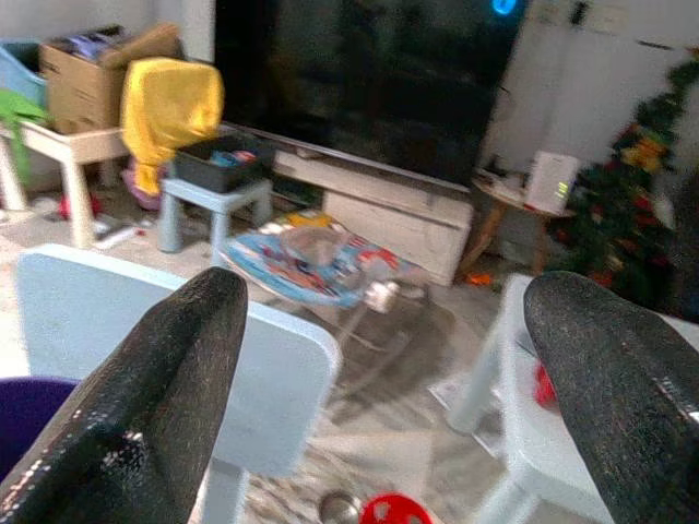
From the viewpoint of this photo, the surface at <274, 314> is 45.2 cm away.
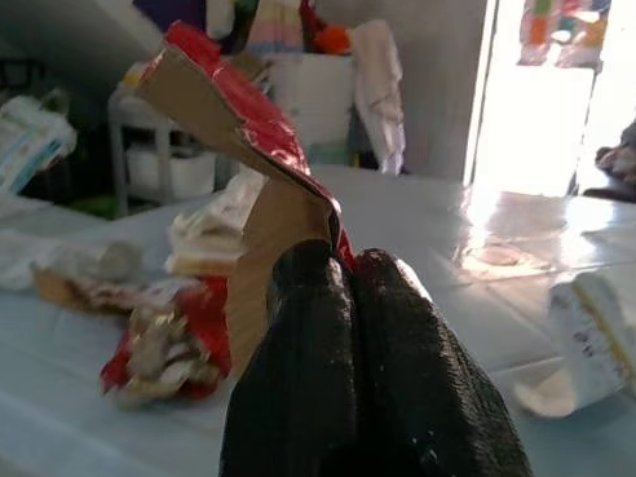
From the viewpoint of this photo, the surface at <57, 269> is 36.4 cm away.
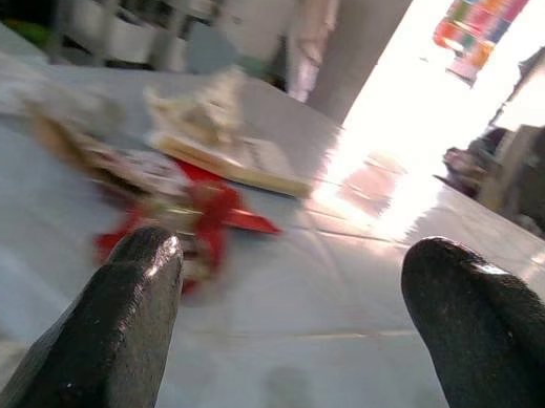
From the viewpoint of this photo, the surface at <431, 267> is 9.2 cm away.
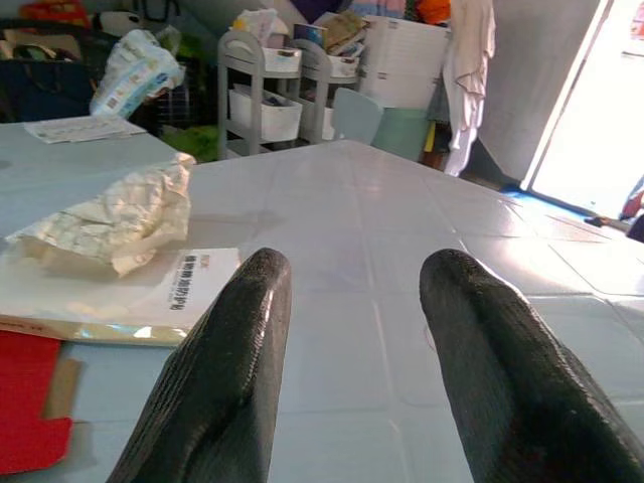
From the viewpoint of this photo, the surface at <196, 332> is 6.8 cm away.
